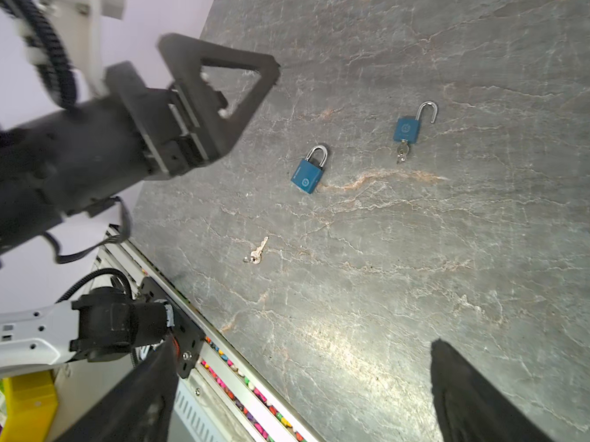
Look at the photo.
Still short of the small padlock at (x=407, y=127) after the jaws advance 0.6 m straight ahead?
no
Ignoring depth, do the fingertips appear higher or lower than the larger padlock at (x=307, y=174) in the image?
lower
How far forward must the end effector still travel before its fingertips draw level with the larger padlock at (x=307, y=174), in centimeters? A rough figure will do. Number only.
31
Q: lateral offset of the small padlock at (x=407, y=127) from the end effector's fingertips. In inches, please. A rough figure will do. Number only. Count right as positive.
5
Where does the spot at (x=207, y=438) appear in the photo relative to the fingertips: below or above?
below
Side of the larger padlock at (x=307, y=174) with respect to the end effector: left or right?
right
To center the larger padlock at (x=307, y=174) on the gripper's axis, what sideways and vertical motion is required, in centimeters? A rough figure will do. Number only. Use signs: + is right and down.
[1, 7]
